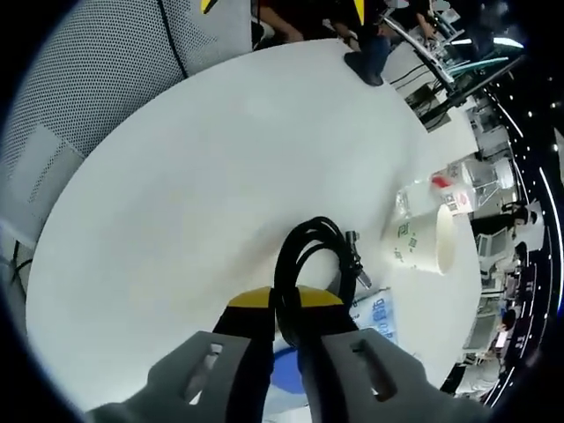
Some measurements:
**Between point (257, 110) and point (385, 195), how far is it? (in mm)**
196

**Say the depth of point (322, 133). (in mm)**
211

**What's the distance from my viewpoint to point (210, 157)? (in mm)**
160

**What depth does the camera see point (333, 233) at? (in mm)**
171

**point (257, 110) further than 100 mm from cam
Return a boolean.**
true

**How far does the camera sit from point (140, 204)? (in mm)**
129

